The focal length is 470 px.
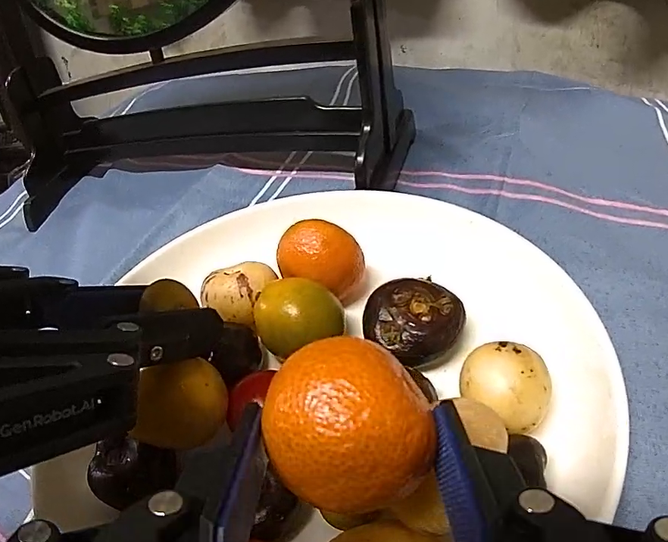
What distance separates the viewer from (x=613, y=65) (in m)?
0.71

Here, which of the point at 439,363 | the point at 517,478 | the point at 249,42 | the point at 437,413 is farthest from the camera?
the point at 249,42

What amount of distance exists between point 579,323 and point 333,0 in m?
0.91

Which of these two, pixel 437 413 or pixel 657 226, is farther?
pixel 657 226

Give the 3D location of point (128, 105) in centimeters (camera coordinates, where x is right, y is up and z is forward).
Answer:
(-27.3, 22.1, 54.7)

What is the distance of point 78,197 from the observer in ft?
1.31

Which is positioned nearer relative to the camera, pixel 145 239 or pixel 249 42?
pixel 145 239

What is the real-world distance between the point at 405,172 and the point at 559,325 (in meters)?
0.17

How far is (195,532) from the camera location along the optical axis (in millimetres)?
67

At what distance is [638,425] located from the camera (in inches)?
6.08

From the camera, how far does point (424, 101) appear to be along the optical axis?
1.299 ft

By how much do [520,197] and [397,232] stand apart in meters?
0.09

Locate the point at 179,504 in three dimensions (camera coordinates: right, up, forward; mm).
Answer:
(-27, -40, 70)

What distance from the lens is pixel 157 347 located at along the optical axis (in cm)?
14.2

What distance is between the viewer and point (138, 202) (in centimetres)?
36.4

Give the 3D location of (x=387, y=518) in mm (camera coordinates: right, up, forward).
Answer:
(17, -80, 134)

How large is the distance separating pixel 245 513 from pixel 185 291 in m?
0.12

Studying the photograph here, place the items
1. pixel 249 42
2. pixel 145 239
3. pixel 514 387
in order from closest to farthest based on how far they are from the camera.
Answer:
1. pixel 514 387
2. pixel 145 239
3. pixel 249 42

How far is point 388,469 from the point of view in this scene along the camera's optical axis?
93 millimetres

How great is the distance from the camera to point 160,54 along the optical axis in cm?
31.6

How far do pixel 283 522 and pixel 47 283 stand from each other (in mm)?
126

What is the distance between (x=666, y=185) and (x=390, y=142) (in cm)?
19.3

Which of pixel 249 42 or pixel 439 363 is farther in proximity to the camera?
pixel 249 42
